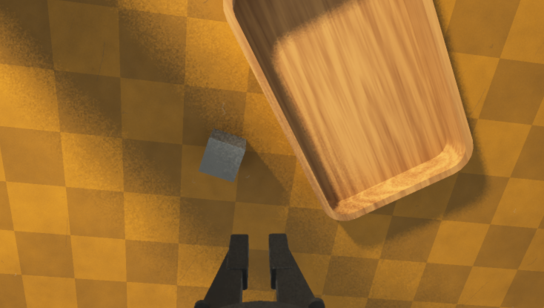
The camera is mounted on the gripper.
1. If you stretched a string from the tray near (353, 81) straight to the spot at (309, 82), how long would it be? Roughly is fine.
Approximately 3 cm.
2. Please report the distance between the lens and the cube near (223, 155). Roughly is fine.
Approximately 21 cm.
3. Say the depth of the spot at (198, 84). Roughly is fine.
I'd say 22 cm.
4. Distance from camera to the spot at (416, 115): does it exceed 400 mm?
No
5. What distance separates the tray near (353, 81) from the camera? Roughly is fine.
Estimated at 23 cm.
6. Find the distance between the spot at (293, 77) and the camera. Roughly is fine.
Looks like 22 cm.
